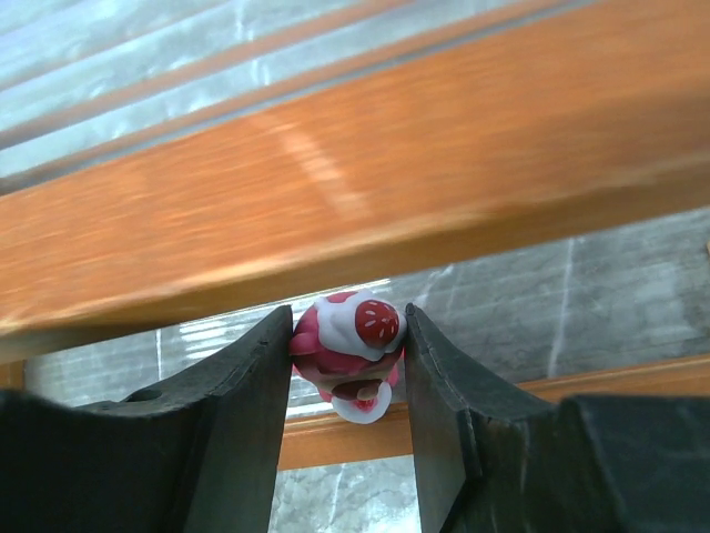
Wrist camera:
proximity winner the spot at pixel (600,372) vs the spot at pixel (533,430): spot at pixel (533,430)
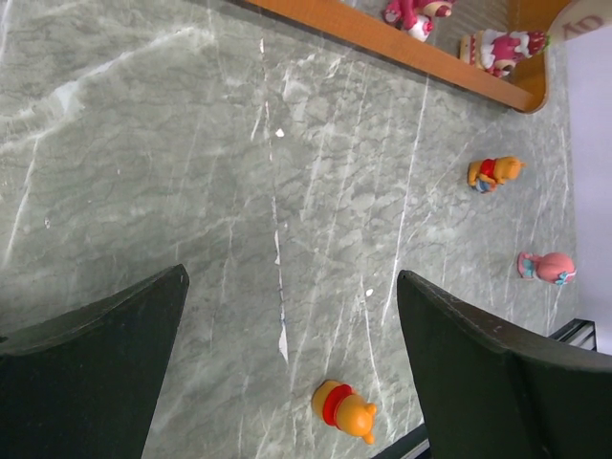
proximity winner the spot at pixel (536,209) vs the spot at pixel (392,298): spot at pixel (392,298)
